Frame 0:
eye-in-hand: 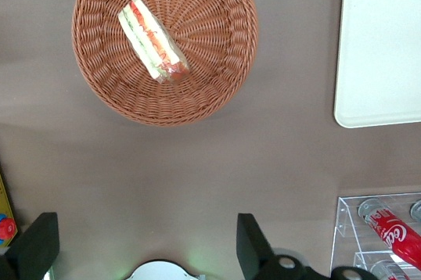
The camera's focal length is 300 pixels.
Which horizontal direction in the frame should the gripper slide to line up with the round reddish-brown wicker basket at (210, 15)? Right.
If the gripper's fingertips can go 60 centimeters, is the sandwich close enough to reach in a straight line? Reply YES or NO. YES.
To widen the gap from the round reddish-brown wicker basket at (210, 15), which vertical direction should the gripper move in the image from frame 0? Down.
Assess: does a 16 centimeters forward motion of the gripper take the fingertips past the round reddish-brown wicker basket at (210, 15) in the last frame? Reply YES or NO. NO.
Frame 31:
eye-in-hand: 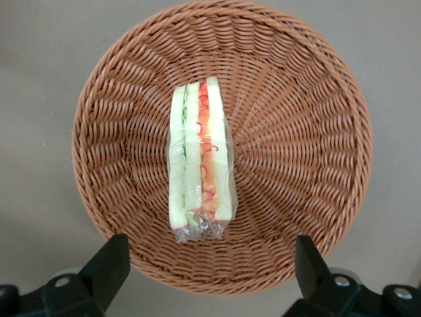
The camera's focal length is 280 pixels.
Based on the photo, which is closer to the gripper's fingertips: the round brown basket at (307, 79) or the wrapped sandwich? The wrapped sandwich.
